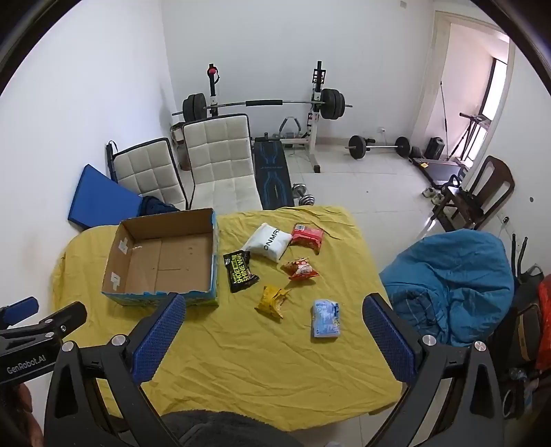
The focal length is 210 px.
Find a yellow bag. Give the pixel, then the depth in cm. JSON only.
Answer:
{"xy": [272, 301], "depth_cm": 49.1}

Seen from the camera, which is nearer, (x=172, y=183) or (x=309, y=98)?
(x=172, y=183)

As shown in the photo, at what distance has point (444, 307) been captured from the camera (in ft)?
2.101

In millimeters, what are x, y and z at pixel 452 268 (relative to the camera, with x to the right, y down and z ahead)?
(805, 163, 682)

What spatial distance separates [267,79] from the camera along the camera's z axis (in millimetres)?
1685

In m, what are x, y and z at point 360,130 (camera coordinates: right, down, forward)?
(1.090, -1.274, 2.248)

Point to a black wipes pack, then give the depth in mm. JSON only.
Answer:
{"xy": [239, 272], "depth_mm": 567}

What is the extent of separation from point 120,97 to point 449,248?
199.7 cm

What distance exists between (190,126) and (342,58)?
5.617 ft

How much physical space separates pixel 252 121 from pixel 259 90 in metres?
0.358

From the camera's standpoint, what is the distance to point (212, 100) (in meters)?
1.589

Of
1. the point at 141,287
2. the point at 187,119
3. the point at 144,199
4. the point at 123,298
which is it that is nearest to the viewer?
the point at 123,298

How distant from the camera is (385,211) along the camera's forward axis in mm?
1736

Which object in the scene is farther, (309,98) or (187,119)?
(309,98)

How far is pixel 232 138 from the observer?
3.712ft

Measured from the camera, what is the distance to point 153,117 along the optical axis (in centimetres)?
137.4

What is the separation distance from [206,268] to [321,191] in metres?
1.517

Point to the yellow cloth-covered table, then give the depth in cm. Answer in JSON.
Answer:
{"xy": [258, 361], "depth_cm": 43.3}

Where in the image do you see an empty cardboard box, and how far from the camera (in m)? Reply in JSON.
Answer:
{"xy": [165, 261], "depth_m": 0.585}

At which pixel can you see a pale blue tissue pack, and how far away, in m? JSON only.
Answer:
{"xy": [325, 322], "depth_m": 0.455}

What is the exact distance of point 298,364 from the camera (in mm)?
426

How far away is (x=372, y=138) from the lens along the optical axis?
2.344 meters

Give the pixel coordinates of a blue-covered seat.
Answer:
(451, 285)
